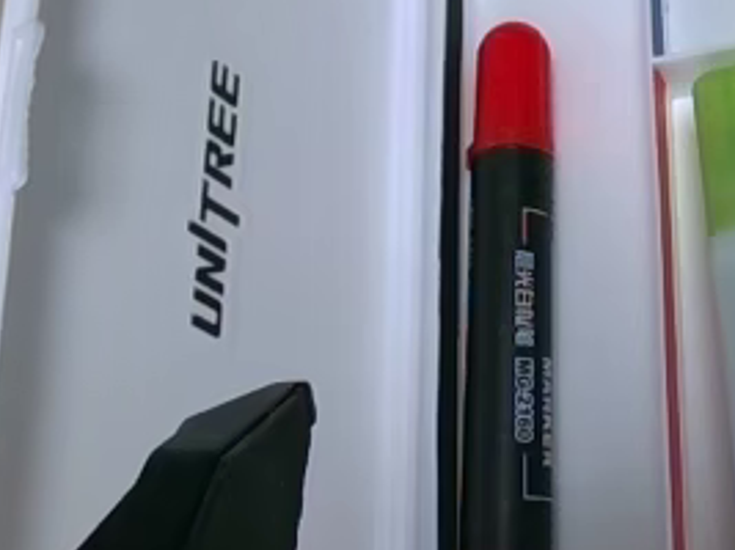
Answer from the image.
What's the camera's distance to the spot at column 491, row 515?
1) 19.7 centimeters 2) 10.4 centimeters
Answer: 1)
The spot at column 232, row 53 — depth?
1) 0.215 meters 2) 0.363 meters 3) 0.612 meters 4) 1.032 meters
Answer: 1)
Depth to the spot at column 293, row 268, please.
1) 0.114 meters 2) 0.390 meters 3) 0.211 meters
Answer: 3)
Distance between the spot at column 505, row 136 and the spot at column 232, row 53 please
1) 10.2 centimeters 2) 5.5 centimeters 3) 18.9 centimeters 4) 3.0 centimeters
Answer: 2)
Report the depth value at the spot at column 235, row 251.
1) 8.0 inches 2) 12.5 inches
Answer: 1)
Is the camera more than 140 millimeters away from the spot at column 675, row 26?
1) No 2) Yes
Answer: 2)
